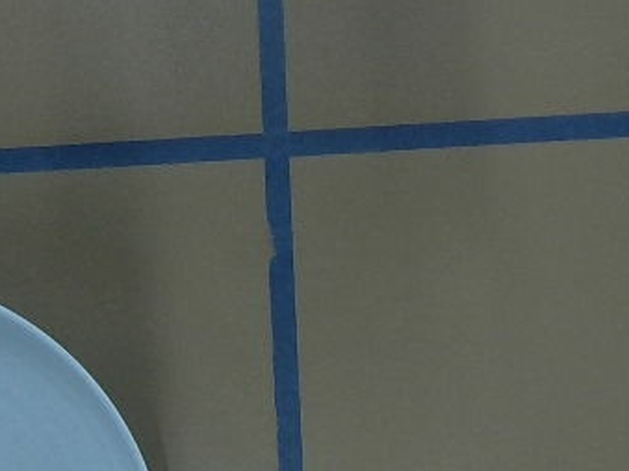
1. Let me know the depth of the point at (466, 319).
34.8 centimetres
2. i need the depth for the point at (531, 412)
34.8 centimetres
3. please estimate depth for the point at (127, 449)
31.9 centimetres
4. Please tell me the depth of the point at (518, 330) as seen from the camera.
34.9 centimetres
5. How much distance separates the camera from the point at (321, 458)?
34.2 centimetres
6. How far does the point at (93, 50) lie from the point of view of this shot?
34.1 centimetres
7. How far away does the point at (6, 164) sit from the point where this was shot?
33.7 centimetres
